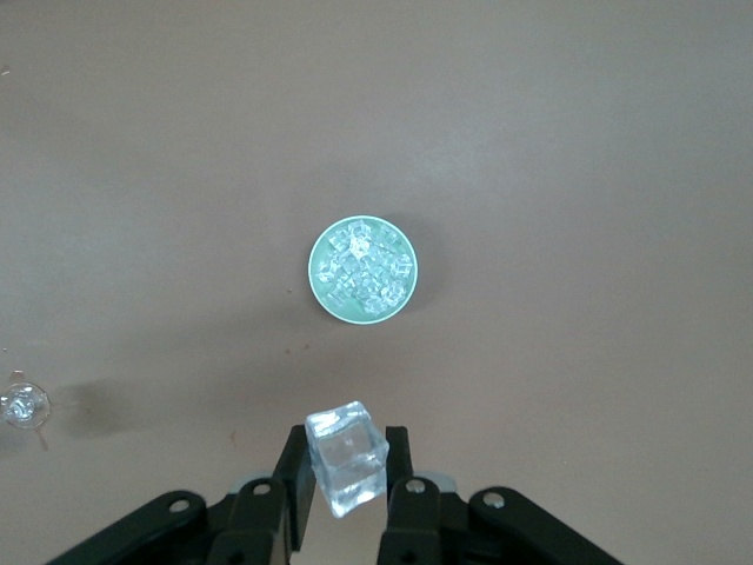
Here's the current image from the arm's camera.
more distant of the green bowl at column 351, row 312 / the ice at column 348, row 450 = the green bowl
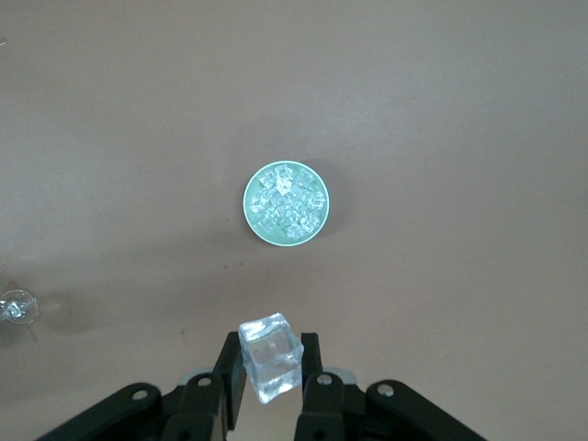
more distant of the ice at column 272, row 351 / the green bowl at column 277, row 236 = the green bowl
